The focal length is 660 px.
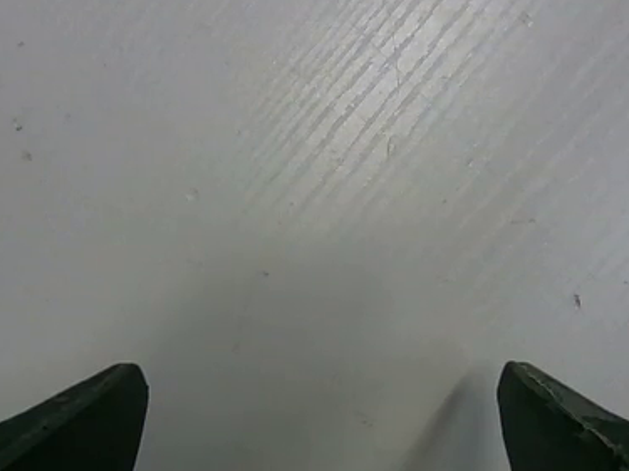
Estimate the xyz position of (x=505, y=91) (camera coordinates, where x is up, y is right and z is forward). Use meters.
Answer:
(0.034, 0.046, 0.159)

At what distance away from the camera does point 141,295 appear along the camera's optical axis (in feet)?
0.51

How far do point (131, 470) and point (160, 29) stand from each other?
10.0 centimetres

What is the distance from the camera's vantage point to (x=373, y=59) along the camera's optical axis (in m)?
0.16

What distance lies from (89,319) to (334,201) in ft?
0.21

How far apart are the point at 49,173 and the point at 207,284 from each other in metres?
0.04

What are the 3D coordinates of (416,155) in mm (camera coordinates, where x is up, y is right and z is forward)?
(19, 25, 159)

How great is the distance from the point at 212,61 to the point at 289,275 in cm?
5.3

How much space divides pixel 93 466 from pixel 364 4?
0.384 feet

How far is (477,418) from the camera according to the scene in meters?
0.16

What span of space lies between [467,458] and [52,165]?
0.12 m

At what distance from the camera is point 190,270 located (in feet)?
0.52

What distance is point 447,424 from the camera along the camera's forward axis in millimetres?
158

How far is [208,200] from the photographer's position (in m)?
0.16

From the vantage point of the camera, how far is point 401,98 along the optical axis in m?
0.16

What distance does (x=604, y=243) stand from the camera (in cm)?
16.0

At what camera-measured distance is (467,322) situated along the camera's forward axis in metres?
0.16

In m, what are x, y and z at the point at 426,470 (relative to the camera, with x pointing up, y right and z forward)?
(-0.059, 0.028, 0.157)
